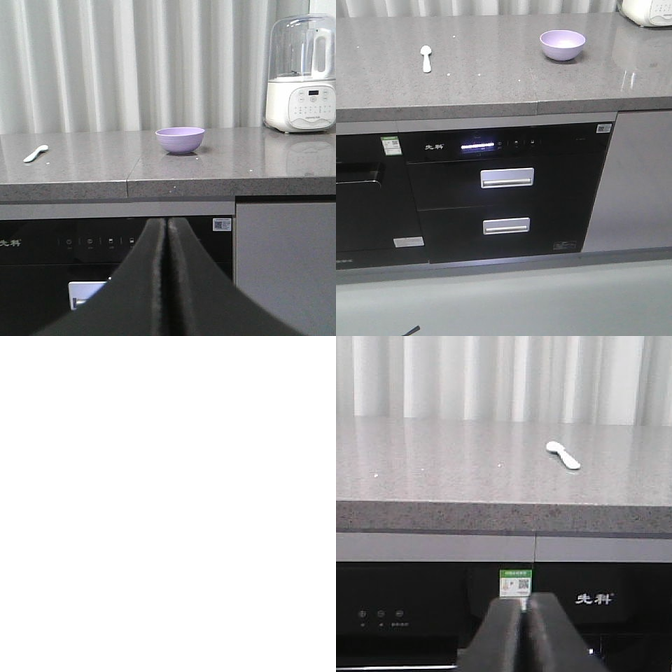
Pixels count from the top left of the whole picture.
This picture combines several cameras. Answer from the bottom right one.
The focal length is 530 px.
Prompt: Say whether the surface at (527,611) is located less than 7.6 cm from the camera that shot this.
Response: No.

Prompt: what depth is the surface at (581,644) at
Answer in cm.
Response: 9.3

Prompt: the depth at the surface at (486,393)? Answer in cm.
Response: 127.4

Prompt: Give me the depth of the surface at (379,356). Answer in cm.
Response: 124.6

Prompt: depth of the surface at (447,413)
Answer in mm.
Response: 1288

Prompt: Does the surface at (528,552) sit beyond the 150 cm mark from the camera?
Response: No.

